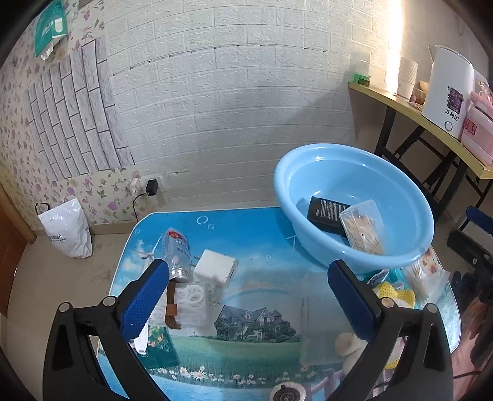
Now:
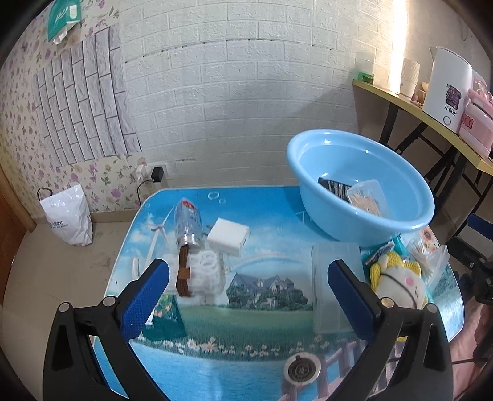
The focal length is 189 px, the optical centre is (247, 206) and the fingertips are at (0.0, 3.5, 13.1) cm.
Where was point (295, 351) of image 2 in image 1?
[281, 380]
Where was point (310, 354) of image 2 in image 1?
[295, 384]
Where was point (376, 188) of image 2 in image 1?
[371, 209]
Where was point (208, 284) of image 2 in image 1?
[195, 319]
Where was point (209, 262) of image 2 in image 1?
[196, 296]
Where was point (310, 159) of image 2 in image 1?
[300, 180]
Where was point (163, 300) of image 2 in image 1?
[155, 331]
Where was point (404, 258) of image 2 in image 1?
[398, 284]
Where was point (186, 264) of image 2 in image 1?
[173, 299]
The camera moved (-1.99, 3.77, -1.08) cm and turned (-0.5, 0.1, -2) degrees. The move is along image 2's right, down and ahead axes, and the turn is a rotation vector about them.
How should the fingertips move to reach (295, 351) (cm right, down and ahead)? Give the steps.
Match in image 1: (281, 380)
Lens distortion: too large to triangulate
Depth ≈ 14.9 cm
Right of the camera ≈ 5.0 cm
Down from the camera ≈ 15.1 cm
From the fingertips = (right, down, depth) − fingertips = (5.0, 15.1, 14.9) − (0.0, 3.5, 13.1) = (5.0, 11.6, 1.8) cm
Between the fingers? no
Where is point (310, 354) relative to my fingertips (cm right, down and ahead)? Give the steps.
Match in image 1: (295, 384)
Lens distortion: too large to triangulate
Depth ≈ 14.0 cm
Right of the camera ≈ 6.3 cm
Down from the camera ≈ 15.0 cm
From the fingertips = (right, down, depth) − fingertips = (6.3, 15.0, 14.0) − (0.0, 3.5, 13.1) = (6.3, 11.5, 0.9) cm
Between the fingers? no
